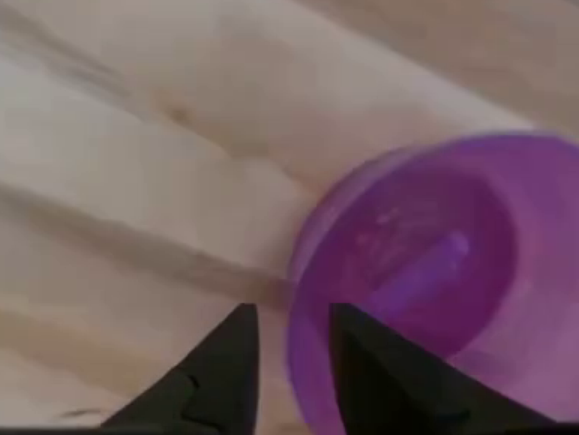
Input: Do you know how far the fingertips are from the purple bowl seen at (479,236), in inches? Digits only.
Output: 4.5
